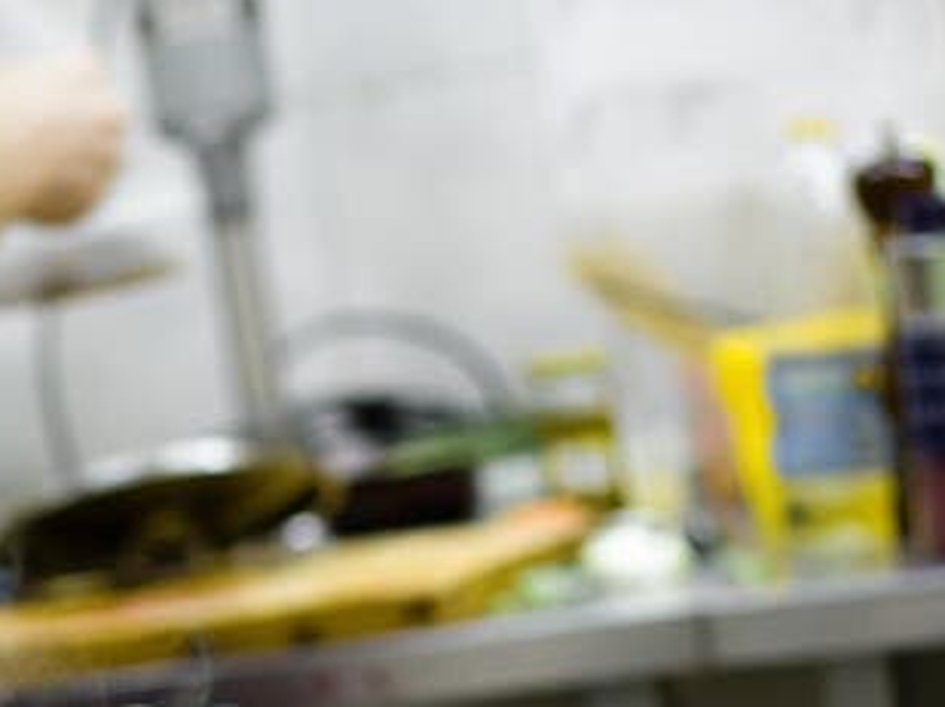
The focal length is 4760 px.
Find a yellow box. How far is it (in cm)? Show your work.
Position in the image: (811, 436)
Endpoints: (790, 319), (839, 567)
Size in the image = sqrt((839 - 790)^2 + (567 - 319)^2) = 253 px
Physical size: about 15.5 cm
Distance = focal length * physical size / size in the image = 4760 * 15.5 / 253 = 291.6 cm
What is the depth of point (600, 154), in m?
3.46
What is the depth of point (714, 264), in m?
3.40
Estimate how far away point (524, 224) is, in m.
3.70
